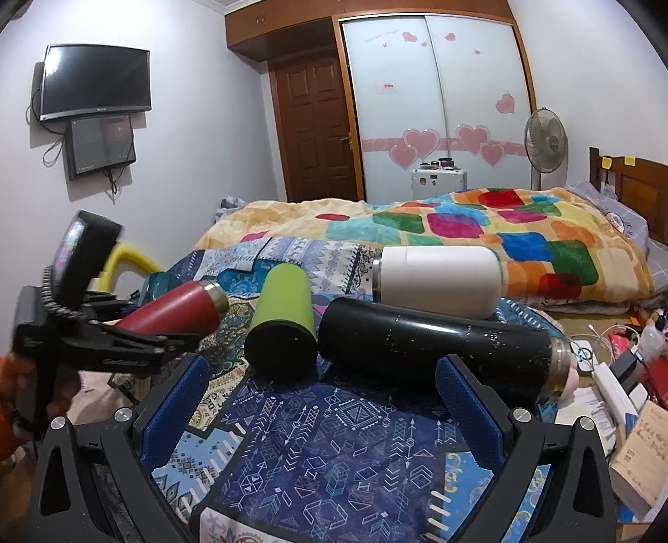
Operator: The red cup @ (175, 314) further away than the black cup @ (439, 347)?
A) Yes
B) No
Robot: A)
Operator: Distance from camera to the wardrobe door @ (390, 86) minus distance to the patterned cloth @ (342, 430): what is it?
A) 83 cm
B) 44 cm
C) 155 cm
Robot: C)
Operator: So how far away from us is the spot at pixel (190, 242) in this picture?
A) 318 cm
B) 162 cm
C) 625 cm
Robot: B)
